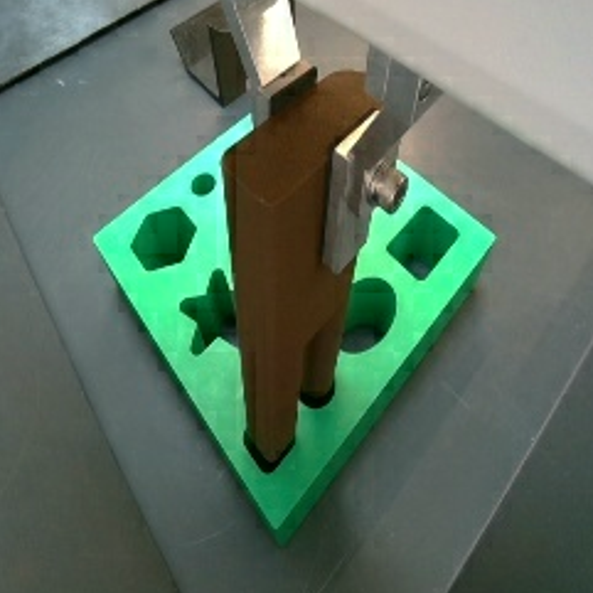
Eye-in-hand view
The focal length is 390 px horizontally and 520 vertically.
**Question:** Which is closest to the camera between the point at [429, 227] and the point at [495, 153]?
**Answer:** The point at [429, 227]

**Question:** Looking at this photo, is the point at [151, 530] farther from the camera than the point at [193, 79]?
**Answer:** No

**Question:** Please estimate how far the point at [495, 153] lies from the point at [222, 545]. (in millimeters)
**Answer:** About 392 millimeters

**Question:** Find the distance between the point at [222, 545] and the camera. (in millimeters)
**Answer:** About 259 millimeters

